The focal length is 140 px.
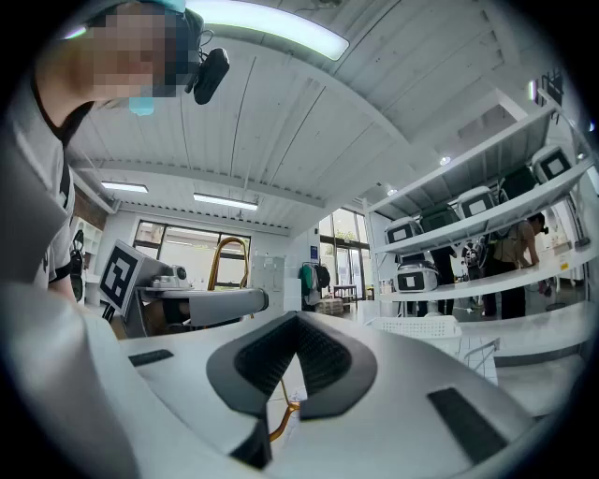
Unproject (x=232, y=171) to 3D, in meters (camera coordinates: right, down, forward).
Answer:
(-1.076, -1.113, 2.067)

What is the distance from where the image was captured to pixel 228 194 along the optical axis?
2674 mm

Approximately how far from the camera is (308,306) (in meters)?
3.815

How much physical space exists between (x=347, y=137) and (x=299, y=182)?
1.107m

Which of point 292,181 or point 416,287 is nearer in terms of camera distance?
point 416,287

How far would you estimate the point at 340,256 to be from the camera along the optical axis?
483.7 centimetres

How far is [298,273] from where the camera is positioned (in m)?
4.151

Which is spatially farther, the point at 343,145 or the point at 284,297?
the point at 284,297

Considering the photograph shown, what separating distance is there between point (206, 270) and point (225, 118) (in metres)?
3.511

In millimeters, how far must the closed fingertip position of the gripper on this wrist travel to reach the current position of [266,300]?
52

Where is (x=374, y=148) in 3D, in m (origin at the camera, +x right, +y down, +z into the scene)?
(1.071, -1.270, 1.621)

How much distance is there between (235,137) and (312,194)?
1.679m

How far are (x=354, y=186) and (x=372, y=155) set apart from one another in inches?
24.44

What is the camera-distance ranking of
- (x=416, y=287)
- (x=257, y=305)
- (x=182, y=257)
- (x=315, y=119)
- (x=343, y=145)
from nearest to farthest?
(x=257, y=305) → (x=416, y=287) → (x=315, y=119) → (x=343, y=145) → (x=182, y=257)

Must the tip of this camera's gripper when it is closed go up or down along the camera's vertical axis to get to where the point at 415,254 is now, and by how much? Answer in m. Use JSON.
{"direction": "down", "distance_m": 0.108}

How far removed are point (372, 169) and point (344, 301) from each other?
11.153 ft

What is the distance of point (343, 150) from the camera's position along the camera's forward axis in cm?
171.8

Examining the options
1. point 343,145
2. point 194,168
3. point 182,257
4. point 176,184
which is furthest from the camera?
point 182,257

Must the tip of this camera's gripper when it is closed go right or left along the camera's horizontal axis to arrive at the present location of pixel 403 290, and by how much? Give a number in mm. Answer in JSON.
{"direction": "right", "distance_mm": 867}

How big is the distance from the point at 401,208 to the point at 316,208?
6.492ft

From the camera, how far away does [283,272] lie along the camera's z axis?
367.4 cm

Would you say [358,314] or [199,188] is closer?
[199,188]

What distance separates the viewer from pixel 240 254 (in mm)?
3949

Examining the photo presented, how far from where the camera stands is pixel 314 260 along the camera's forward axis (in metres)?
4.444

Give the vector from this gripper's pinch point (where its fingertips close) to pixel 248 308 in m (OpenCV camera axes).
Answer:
(-0.044, 0.019, 0.027)

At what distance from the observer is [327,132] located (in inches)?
57.93

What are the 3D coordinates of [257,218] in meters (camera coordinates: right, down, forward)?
(-1.104, -0.571, 3.763)
